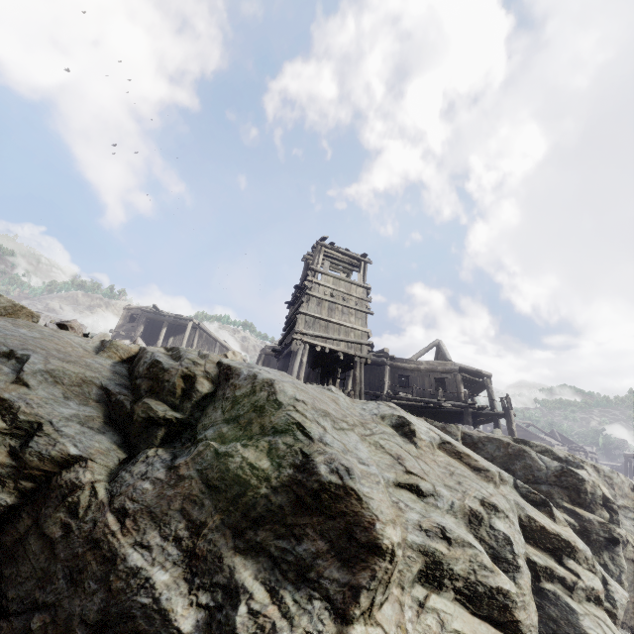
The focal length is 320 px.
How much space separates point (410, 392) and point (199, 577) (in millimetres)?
20100

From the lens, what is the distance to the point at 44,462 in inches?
163

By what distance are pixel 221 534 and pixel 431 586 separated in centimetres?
278

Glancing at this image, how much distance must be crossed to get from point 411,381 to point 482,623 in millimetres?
18411

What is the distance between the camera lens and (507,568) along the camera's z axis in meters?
4.65

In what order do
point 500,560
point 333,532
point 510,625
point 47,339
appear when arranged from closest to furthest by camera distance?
point 333,532 → point 510,625 → point 500,560 → point 47,339

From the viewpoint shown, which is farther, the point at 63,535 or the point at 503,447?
the point at 503,447

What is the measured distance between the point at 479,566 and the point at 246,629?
324 cm

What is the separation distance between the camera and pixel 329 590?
3.03m

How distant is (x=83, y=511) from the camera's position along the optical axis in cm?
379

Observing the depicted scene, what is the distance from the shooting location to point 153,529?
11.3 ft

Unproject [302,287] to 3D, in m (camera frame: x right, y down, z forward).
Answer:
(-0.70, -1.42, 15.45)

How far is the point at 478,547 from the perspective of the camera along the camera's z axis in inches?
177

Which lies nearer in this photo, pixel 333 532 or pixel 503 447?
pixel 333 532

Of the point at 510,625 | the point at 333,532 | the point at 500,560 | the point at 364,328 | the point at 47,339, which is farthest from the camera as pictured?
the point at 364,328

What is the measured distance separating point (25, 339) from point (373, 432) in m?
6.42

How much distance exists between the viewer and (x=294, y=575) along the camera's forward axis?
125 inches

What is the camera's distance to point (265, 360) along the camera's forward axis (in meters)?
24.8

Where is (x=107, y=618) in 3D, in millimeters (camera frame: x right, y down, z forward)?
(-2068, 2977, 3129)

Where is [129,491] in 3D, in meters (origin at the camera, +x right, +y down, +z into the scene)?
(-2.24, 2.09, 3.79)

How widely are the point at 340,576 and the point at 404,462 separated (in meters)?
2.40

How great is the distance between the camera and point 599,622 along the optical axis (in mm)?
5230
